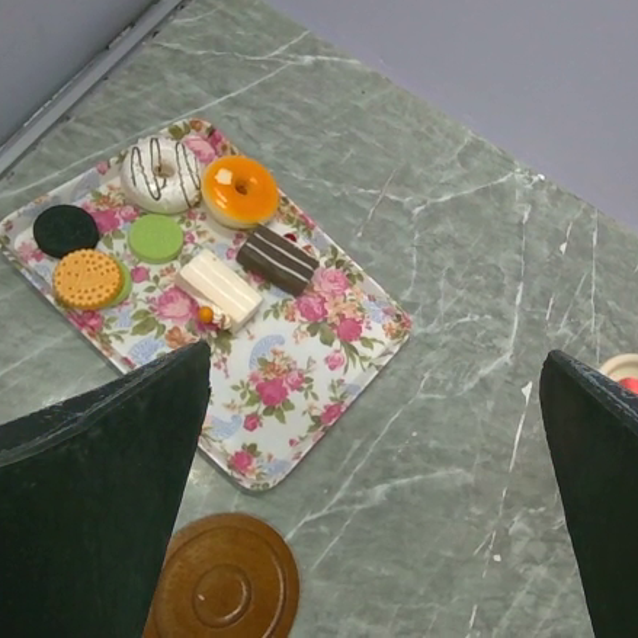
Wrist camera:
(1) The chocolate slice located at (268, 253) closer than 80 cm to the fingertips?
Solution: yep
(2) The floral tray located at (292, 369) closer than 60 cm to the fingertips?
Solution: yep
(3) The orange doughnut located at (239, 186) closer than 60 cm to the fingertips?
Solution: yep
